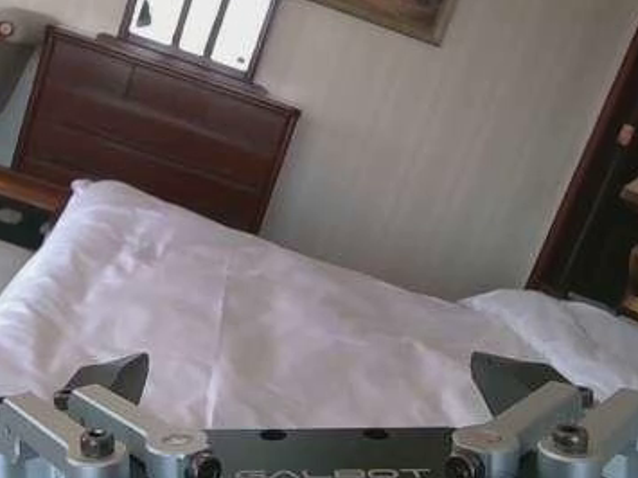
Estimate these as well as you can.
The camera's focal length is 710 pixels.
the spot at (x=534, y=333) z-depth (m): 1.7
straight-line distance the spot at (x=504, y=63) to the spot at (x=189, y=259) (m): 2.8
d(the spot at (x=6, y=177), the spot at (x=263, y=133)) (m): 1.6
